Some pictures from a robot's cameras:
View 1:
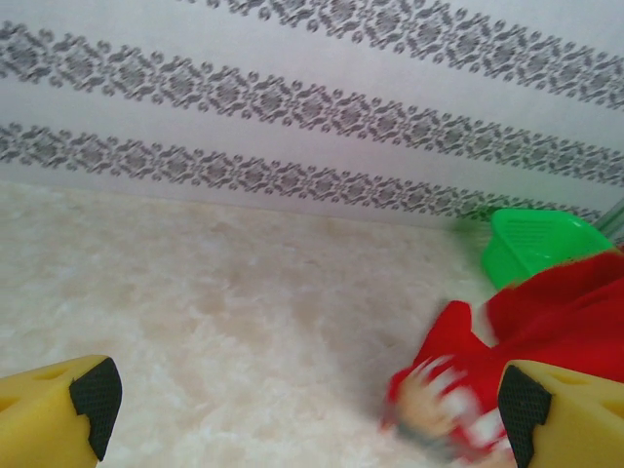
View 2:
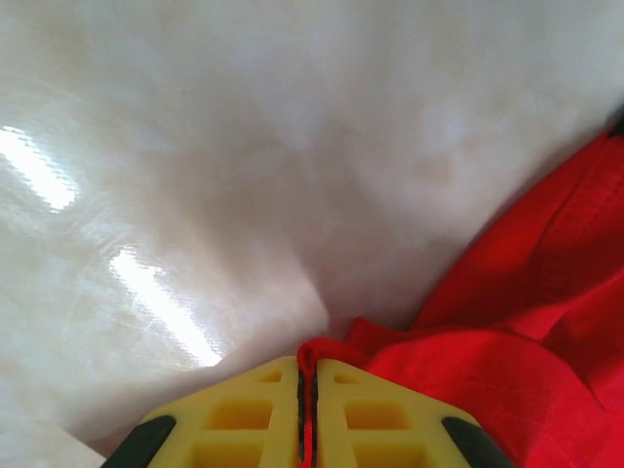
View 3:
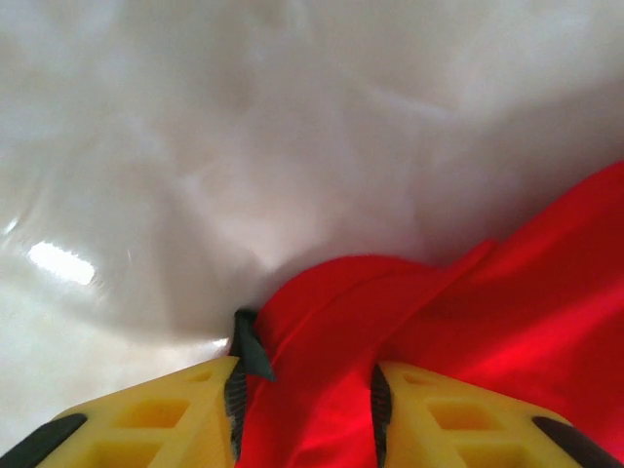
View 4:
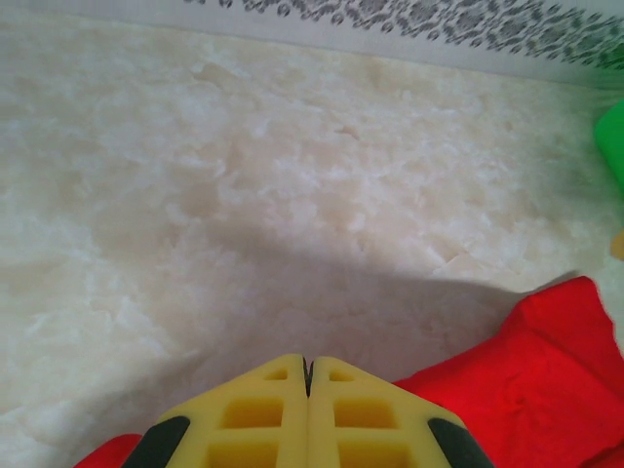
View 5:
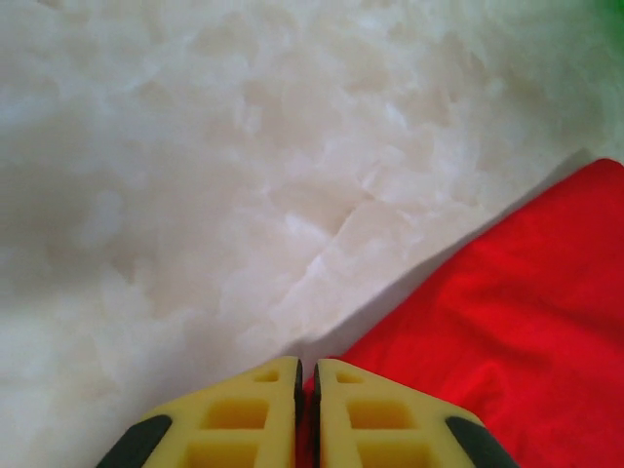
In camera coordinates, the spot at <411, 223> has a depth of 20.6 centimeters.
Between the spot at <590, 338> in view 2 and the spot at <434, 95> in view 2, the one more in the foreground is the spot at <434, 95> in view 2.
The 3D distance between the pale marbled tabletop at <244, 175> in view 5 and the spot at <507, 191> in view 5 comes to 15.8 centimeters.
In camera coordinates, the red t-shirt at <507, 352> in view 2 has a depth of 11.6 centimeters.
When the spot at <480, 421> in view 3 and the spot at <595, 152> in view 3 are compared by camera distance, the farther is the spot at <595, 152> in view 3.
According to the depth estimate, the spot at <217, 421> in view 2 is 7.0 centimeters from the camera.
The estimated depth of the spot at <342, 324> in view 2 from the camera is 13.1 centimeters.
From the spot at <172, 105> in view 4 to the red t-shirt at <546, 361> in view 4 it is 45.7 centimeters.
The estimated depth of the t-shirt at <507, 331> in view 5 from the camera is 20.4 centimeters.
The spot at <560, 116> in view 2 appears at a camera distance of 11.5 centimeters.
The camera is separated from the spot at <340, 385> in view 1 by 49.2 centimeters.
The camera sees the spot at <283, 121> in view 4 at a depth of 40.5 centimeters.
